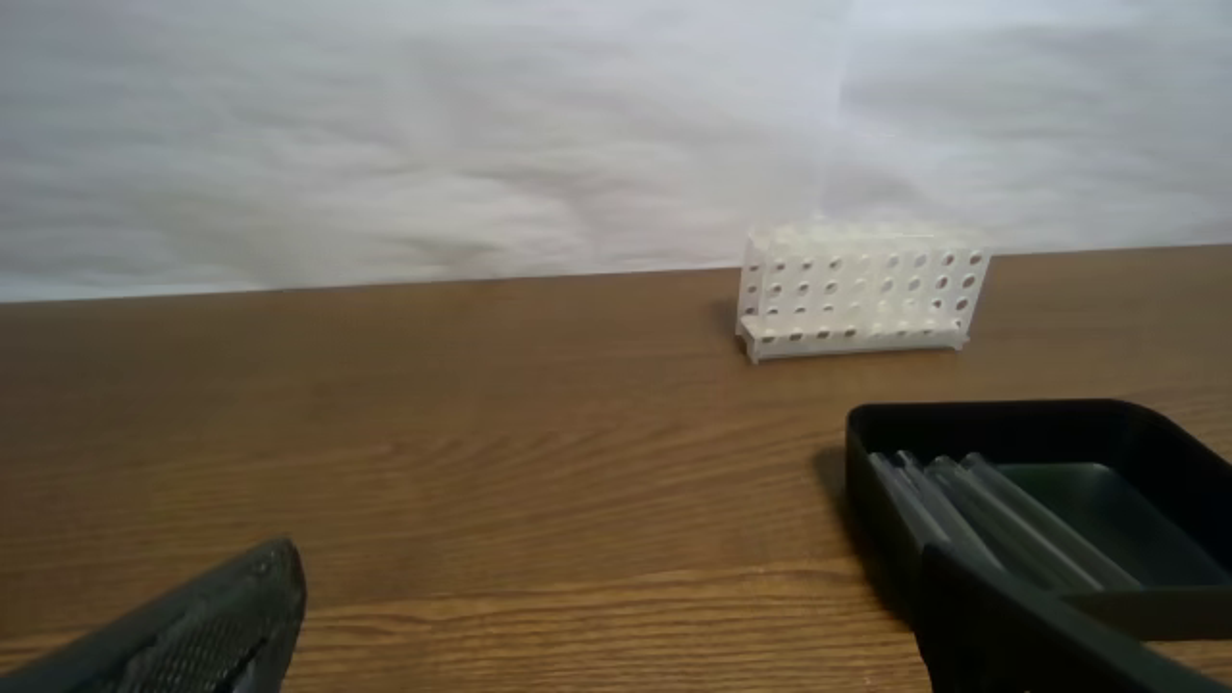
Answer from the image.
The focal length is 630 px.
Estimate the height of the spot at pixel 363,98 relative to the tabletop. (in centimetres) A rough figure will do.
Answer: 17 cm
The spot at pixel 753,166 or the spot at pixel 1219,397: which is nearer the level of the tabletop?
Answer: the spot at pixel 1219,397
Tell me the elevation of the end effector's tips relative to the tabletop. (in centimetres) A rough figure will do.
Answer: 17 cm
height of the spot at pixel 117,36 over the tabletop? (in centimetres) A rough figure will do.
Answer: 23 cm
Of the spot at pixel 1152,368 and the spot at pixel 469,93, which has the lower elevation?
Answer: the spot at pixel 1152,368
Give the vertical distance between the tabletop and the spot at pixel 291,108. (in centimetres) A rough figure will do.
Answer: 17 cm
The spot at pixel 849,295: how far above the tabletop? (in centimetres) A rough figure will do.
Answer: 5 cm
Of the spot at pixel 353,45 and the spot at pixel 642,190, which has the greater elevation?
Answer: the spot at pixel 353,45
